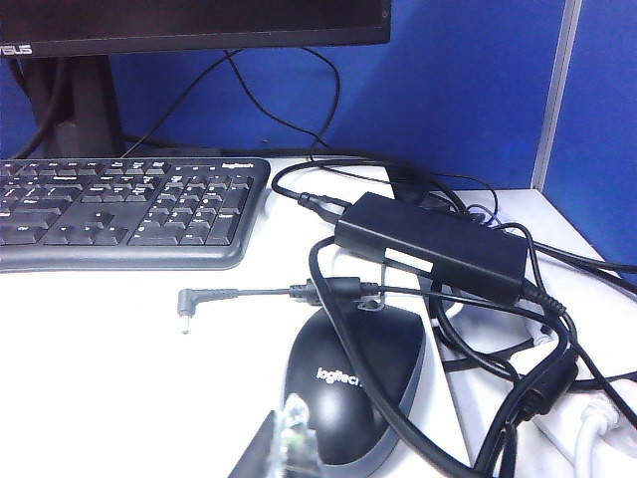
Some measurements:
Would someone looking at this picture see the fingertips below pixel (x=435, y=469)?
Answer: No.
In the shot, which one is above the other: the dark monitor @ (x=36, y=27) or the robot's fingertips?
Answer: The dark monitor @ (x=36, y=27).
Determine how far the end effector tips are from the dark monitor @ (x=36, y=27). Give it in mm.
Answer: 418 mm.
